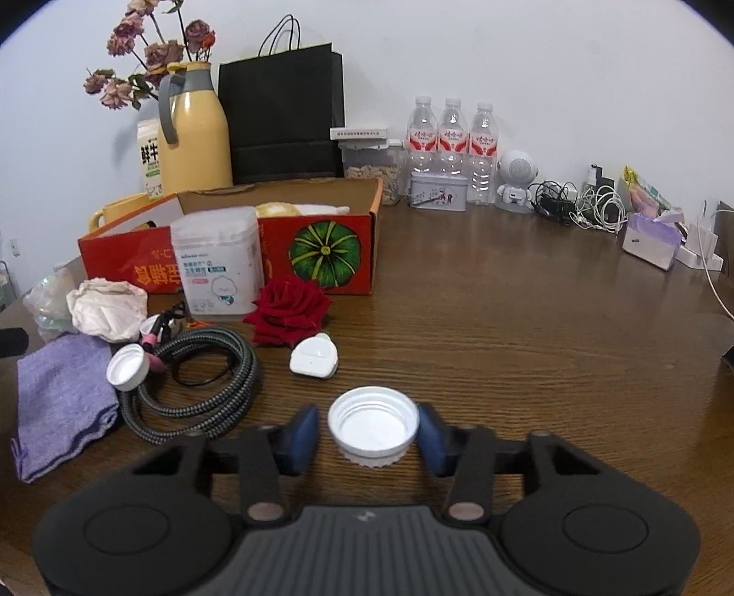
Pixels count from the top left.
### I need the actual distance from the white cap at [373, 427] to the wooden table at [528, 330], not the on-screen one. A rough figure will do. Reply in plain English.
~169 millimeters

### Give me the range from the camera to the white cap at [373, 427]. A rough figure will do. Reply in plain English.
About 133 millimeters from the camera.

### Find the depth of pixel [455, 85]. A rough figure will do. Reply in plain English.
558 millimeters from the camera.

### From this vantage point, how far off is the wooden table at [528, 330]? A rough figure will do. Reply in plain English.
Somewhere near 244 millimeters.

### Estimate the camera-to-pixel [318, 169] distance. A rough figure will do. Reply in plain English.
About 586 millimeters from the camera.

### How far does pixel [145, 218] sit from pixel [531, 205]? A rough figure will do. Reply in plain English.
Looks like 714 millimeters.

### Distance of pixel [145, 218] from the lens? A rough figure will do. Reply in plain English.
Estimated at 377 millimeters.

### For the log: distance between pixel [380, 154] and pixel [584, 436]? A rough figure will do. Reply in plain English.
Roughly 552 millimeters.

